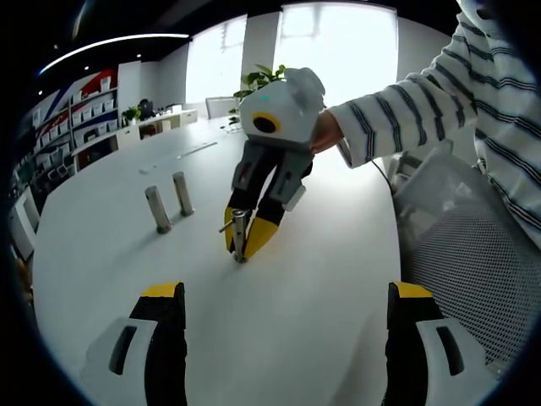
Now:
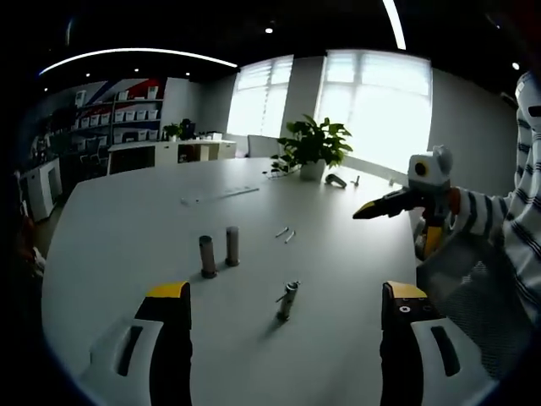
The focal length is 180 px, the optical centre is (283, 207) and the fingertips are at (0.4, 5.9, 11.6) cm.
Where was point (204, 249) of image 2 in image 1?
[152, 202]
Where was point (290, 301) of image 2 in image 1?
[240, 233]
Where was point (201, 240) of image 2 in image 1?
[147, 192]
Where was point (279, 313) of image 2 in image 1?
[230, 246]
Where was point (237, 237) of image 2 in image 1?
[185, 182]
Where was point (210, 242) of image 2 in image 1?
[156, 192]
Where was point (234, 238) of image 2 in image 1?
[181, 184]
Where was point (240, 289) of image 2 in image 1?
[193, 234]
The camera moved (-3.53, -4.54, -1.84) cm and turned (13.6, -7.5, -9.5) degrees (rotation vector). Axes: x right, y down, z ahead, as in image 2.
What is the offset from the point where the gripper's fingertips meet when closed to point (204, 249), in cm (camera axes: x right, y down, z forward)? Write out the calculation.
Same point in image 1: (152, 202)
Lens distortion: too large to triangulate
Depth by eye ≈ 22.2 cm
Right of the camera ≈ -10.7 cm
Down from the camera ≈ 5.7 cm
From the fingertips = (right, down, depth) − fingertips = (-10.7, 5.7, 22.2) − (0.4, 5.9, 11.6) = (-11.1, -0.2, 10.6) cm
Between the fingers? no
